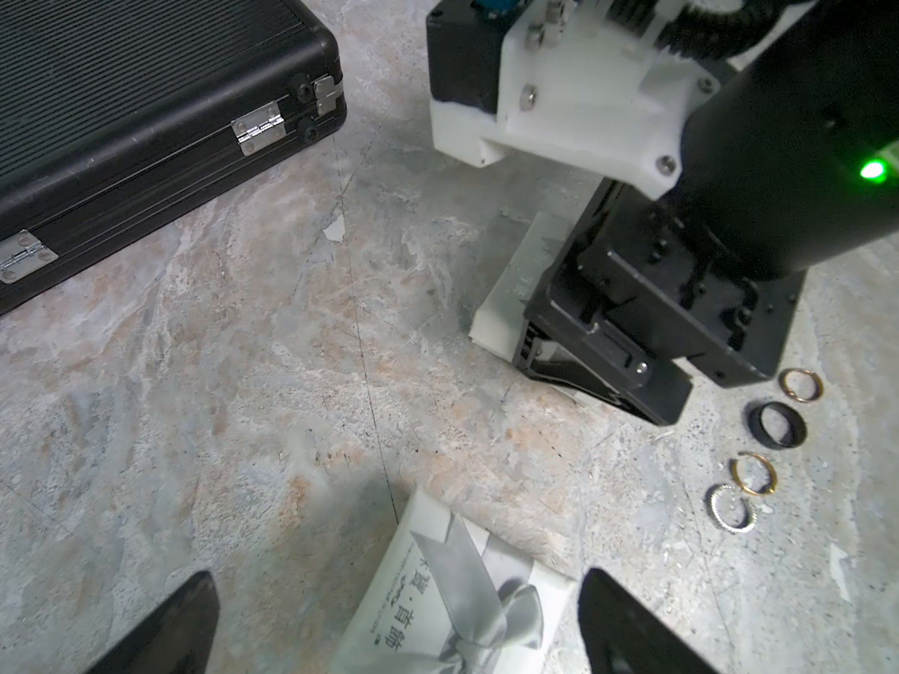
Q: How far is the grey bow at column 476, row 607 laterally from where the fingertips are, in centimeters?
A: Close to 3.0 centimetres right.
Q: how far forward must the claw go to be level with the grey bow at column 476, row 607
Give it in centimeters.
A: Around 3.1 centimetres forward.
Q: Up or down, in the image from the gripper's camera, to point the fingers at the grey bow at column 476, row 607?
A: The gripper should go down.
